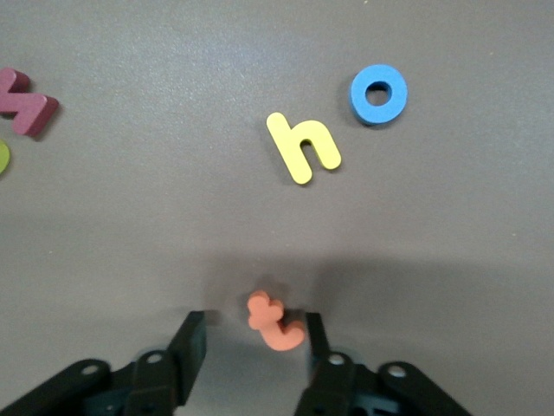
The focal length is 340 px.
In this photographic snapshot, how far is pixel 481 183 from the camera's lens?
15.6 centimetres

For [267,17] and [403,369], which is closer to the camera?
[403,369]

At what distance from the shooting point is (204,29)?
0.15 m

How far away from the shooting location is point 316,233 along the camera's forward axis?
0.522 feet

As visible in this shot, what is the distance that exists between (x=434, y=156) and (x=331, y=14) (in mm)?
80

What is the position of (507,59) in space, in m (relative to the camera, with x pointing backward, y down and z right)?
(-0.151, -0.068, 0.104)

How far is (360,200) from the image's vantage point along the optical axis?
157 mm

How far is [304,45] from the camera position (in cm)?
15.2

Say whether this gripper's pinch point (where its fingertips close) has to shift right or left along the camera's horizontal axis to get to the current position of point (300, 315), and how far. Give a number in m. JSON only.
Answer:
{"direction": "right", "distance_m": 0.021}

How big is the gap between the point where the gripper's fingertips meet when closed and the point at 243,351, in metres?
0.01

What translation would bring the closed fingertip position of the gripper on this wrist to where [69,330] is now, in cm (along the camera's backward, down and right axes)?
(-0.2, 0.1, -9.4)

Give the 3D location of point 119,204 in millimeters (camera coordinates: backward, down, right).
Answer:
(-160, -2, -76)

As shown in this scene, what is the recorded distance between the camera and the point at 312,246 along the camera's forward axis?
0.16 m

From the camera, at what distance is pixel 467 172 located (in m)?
0.15

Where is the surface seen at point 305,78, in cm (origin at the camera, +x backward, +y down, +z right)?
(-15.4, -6.0, 1.2)

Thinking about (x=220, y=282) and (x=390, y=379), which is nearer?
(x=390, y=379)

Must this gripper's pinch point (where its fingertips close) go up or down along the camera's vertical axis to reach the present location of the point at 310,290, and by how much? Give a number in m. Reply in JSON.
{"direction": "up", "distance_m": 0.021}

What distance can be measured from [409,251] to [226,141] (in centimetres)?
10.1

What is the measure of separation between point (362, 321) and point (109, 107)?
15.8 centimetres

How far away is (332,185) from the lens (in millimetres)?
157

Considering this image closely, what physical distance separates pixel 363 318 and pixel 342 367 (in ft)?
0.18

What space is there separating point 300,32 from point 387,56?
4.1 cm

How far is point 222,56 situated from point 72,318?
0.15 metres

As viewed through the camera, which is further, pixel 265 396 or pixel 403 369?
pixel 265 396

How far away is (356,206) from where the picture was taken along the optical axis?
0.517ft
